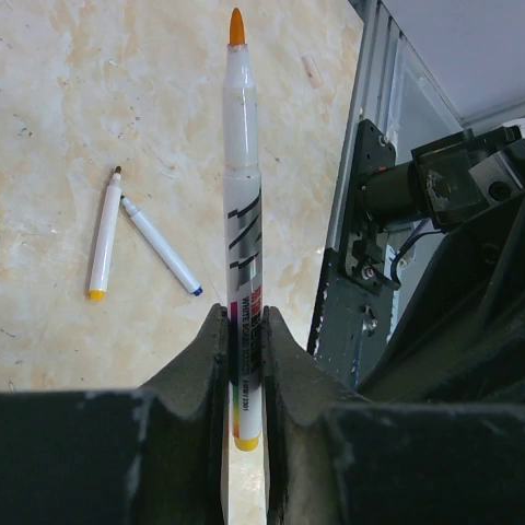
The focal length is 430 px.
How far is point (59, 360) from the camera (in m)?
0.237
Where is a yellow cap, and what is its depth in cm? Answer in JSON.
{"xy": [248, 443], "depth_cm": 14.1}
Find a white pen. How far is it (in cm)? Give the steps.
Pixel: (139, 219)
Opposite edges: (122, 196), (199, 295)
Span in the image = √((199 − 122)² + (295 − 196)²) = 125 px
Real span ≈ 8.5 cm
Depth = focal length × real span ÷ span in the image = 430 × 8.5 ÷ 125 = 29.2 cm
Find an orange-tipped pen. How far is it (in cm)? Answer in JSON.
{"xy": [236, 33], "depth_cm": 9.2}
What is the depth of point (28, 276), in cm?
23.2
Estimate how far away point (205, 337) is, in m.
0.114
